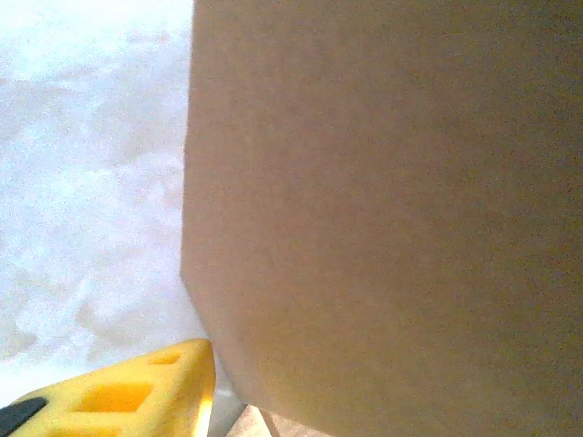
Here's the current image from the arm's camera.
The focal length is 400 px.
Order the surface at column 8, row 347 and the surface at column 199, row 392 by distance to the camera: which is closest?
The surface at column 199, row 392.
What is the depth value of the surface at column 137, row 29? Round it.
17 centimetres.
Estimate the camera's range to the surface at column 175, row 216. Round it.
15 centimetres.
